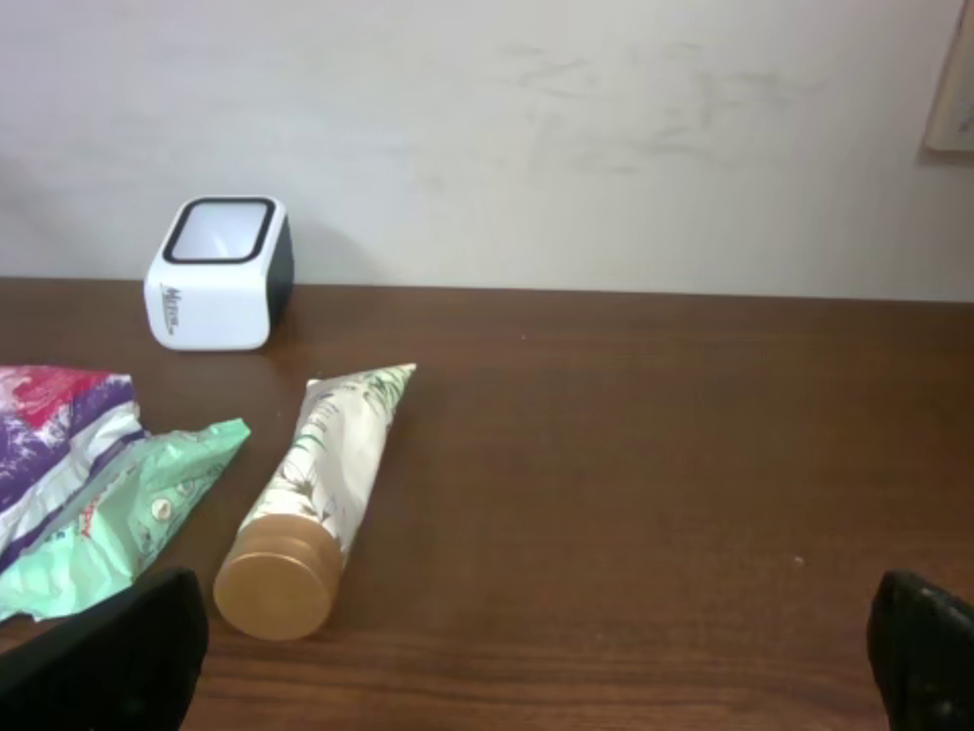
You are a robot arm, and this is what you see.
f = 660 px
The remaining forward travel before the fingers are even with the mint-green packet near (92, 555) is 147mm.
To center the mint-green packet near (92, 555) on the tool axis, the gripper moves 188mm left and 120mm down.
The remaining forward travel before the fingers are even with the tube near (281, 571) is 136mm.
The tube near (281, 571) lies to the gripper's left.
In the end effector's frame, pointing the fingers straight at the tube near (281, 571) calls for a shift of 103mm left and 118mm down.
